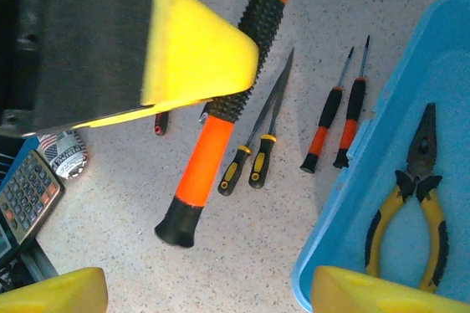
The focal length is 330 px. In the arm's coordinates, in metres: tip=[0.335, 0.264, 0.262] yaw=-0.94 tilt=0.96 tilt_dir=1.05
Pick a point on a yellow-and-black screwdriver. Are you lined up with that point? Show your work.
Yellow-and-black screwdriver: pixel (258, 171)
Where the gripper would land if lowered straight down: (348, 289)
Offset right in the image: about -0.071 m
Offset up in the image: about 0.120 m
Image right, in the arm's axes = (cos(yaw), sin(yaw)) = (cos(-0.94), sin(-0.94)) = (0.590, -0.808)
Image up, in the arm's axes = (-sin(yaw), cos(yaw)) = (0.808, 0.590)
Move = offset right * image right + offset up * image up = -0.071 * (0.590, -0.808) + 0.120 * (0.808, 0.590) = (0.055, 0.128) m
New position = tip + move = (0.335, 0.264) + (0.055, 0.128) = (0.390, 0.392) m
Distance to move = sqrt(0.055^2 + 0.128^2) = 0.139 m
Lined up (within 0.02 m)? 0.139 >= 0.02, so no
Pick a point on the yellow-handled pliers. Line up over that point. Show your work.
Yellow-handled pliers: pixel (421, 158)
Where the gripper would land if lowered straight down: (348, 289)
Offset right in the image: about 0.077 m
Offset up in the image: about 0.102 m
Image right, in the arm's axes = (cos(yaw), sin(yaw)) = (cos(-0.94), sin(-0.94)) = (0.590, -0.808)
Image up, in the arm's axes = (-sin(yaw), cos(yaw)) = (0.808, 0.590)
Move = offset right * image right + offset up * image up = 0.077 * (0.590, -0.808) + 0.102 * (0.808, 0.590) = (0.128, -0.002) m
New position = tip + move = (0.335, 0.264) + (0.128, -0.002) = (0.463, 0.262) m
Distance to move = sqrt(0.128^2 + (-0.002)^2) = 0.128 m
Lined up before the move (within 0.02 m)? 0.128 >= 0.02, so no
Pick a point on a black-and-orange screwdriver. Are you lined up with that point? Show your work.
Black-and-orange screwdriver: pixel (329, 110)
Where the gripper would land if lowered straight down: (348, 289)
Offset right in the image: about 0.010 m, after correcting for the viewing angle (in raw pixels, the point is left of the landing spot)
Offset up in the image: about 0.172 m
Image right, in the arm's axes = (cos(yaw), sin(yaw)) = (cos(-0.94), sin(-0.94)) = (0.590, -0.808)
Image up, in the arm's axes = (-sin(yaw), cos(yaw)) = (0.808, 0.590)
Move = offset right * image right + offset up * image up = 0.010 * (0.590, -0.808) + 0.172 * (0.808, 0.590) = (0.145, 0.093) m
New position = tip + move = (0.335, 0.264) + (0.145, 0.093) = (0.480, 0.357) m
Distance to move = sqrt(0.145^2 + 0.093^2) = 0.172 m
Lined up (within 0.02 m)? 0.172 >= 0.02, so no
